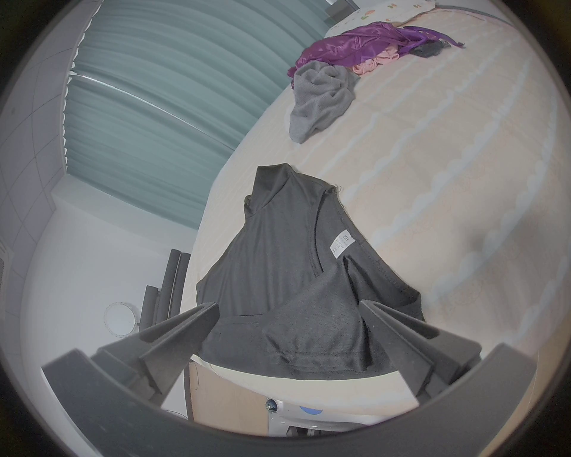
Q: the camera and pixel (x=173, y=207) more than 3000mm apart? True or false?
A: false
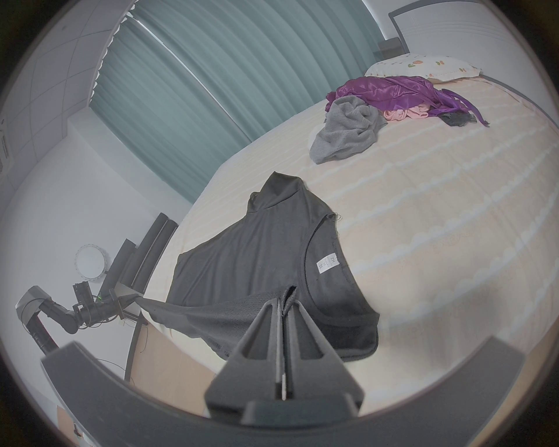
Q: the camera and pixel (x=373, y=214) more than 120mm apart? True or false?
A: true
